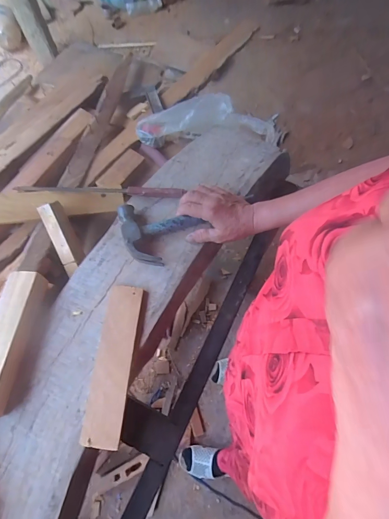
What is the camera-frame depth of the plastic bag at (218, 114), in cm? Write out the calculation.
Edges: (137, 135), (281, 132)
True size across the line of sight ~ 30.1 cm
Size in the image = sqrt((281 - 137)**2 + (135 - 132)**2) = 144 px
Focal length ~ 290 px
Distance from the camera = focal length * true size / size in the image = 290 * 30.1 / 144 = 60.6 cm
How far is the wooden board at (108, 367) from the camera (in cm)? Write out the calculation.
Edges: (127, 286), (98, 448)
True size across the line of sight ~ 23.0 cm
Size in the image = sqrt((127 - 98)**2 + (448 - 286)**2) = 165 px
Distance from the camera = focal length * true size / size in the image = 290 * 23.0 / 165 = 40.4 cm
